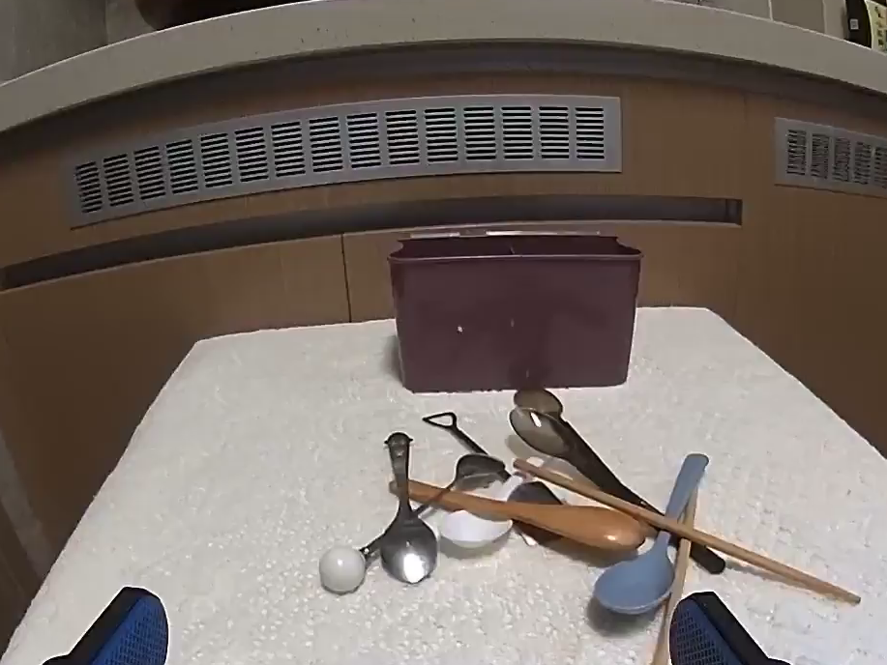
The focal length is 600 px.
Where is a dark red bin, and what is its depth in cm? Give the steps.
Position in the image: (491, 309)
Edges: (396, 315), (634, 306)
Size in pixels = √((634 − 396)² + (315 − 306)²) = 238 px
Physical size ≈ 17.7 cm
Distance = focal length × physical size ÷ size in pixels = 600 × 17.7 ÷ 238 = 44.6 cm
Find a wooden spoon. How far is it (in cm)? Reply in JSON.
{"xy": [594, 528], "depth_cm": 27.6}
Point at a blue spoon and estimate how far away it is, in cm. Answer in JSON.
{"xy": [632, 589], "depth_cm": 24.3}
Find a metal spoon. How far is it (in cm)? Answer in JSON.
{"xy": [405, 545], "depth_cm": 28.9}
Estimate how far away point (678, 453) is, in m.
0.35
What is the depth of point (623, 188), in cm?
55.5
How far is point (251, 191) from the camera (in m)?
0.55
